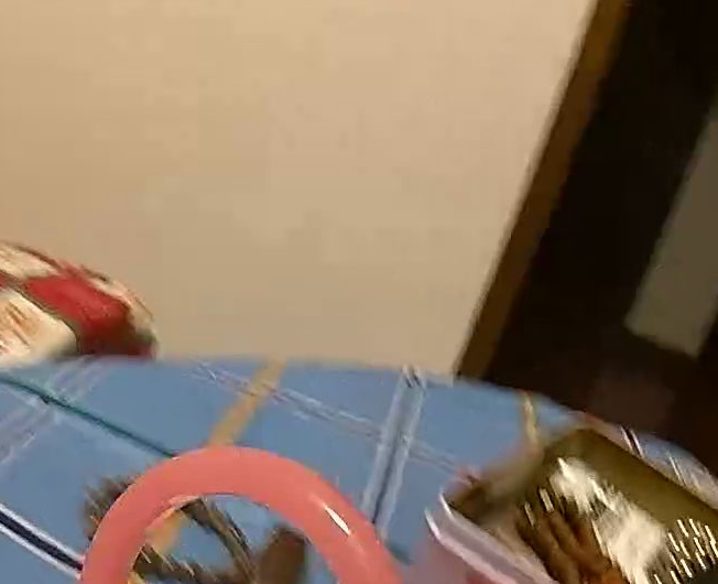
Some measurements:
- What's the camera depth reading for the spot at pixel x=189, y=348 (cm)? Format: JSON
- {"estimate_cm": 143}
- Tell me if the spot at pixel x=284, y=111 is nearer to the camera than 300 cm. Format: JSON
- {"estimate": true}
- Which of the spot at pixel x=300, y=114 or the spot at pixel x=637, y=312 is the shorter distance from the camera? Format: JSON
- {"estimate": "spot at pixel x=300, y=114"}
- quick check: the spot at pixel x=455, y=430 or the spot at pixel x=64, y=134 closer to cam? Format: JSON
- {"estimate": "spot at pixel x=455, y=430"}
